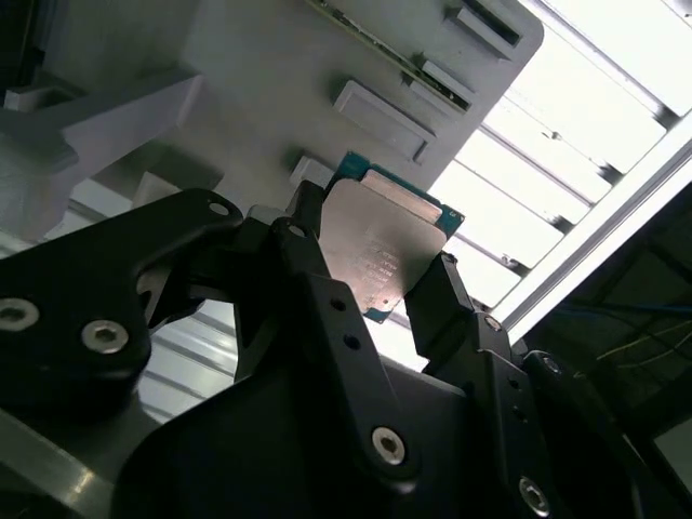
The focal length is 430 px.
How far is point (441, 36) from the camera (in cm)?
21.6
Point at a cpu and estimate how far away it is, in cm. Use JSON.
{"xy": [386, 241], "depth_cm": 14.0}
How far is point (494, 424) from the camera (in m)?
0.077
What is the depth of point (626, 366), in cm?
137.8
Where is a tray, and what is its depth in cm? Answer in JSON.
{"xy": [254, 65], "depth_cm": 22.6}
